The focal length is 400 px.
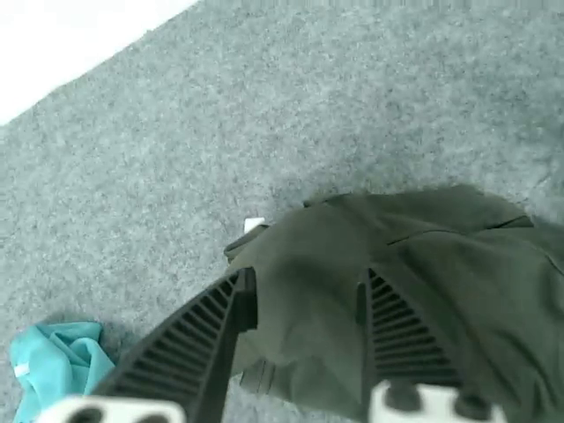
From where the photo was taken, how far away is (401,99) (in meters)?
0.30

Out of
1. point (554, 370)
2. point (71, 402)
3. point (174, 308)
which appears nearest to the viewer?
point (71, 402)

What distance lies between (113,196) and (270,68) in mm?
171

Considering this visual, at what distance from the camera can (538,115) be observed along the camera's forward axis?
10.62 inches

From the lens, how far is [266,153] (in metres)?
0.31

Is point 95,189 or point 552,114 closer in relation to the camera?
point 552,114

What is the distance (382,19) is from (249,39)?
0.370ft

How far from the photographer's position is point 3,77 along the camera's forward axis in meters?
0.36

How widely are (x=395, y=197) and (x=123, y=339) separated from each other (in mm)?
221

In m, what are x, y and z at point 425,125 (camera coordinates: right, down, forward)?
(0.104, -0.063, 0.288)

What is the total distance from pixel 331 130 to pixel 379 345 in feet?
0.77

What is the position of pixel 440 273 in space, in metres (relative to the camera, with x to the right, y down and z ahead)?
(0.090, 0.034, 0.224)

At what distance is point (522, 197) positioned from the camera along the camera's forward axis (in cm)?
25.7

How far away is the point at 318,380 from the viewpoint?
0.761ft

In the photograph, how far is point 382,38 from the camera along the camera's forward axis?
317 millimetres

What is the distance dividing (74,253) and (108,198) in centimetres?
5.2

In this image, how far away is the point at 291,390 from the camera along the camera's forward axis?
244 millimetres

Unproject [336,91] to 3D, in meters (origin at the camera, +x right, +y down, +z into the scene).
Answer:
(0.044, -0.096, 0.314)

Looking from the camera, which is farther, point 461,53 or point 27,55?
point 27,55

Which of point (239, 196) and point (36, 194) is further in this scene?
point (36, 194)

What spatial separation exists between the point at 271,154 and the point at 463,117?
141 mm

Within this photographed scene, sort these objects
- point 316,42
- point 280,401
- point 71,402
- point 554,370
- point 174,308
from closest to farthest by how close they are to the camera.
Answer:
1. point 71,402
2. point 554,370
3. point 280,401
4. point 174,308
5. point 316,42

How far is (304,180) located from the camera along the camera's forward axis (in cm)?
29.9
